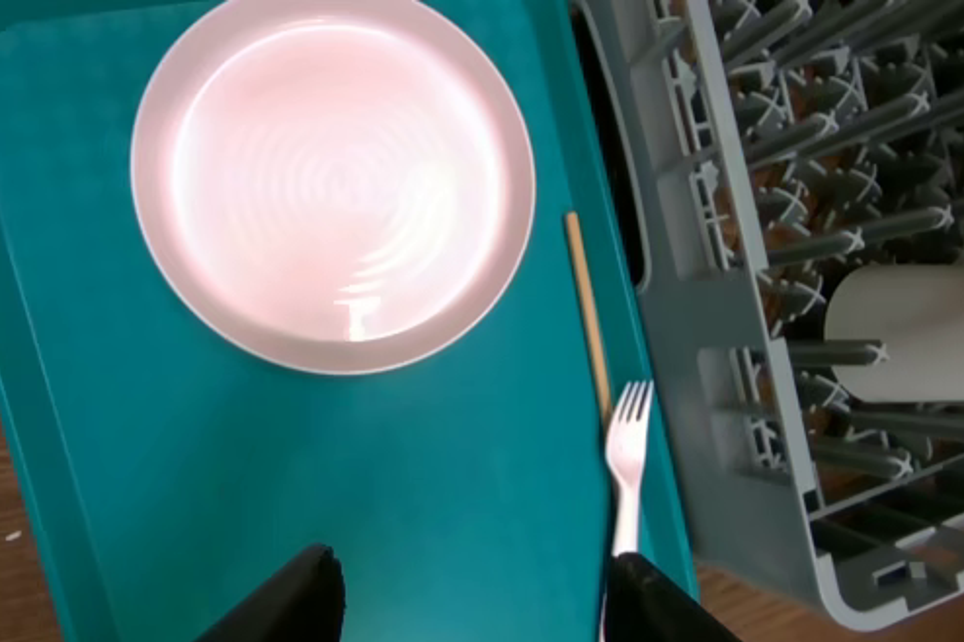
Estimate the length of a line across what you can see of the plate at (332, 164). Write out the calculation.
Actual size ≈ 18.6 cm
Edges: (133, 187), (533, 187)
Size in the image = 533 - 133 = 400 px
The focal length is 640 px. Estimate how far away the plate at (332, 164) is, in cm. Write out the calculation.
Distance = focal length * actual size / size in the image = 640 * 18.6 / 400 = 29.8 cm
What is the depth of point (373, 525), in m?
0.321
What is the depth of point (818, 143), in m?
0.348
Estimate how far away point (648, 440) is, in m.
0.344
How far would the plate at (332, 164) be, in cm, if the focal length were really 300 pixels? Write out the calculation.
Distance = focal length * actual size / size in the image = 300 * 18.6 / 400 = 13.9 cm
